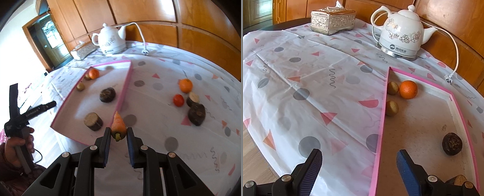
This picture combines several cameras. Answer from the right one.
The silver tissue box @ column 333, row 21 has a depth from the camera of 44.6 centimeters.
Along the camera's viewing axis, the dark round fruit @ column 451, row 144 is 18.2 centimeters out.
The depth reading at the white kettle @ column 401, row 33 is 38.1 centimeters.
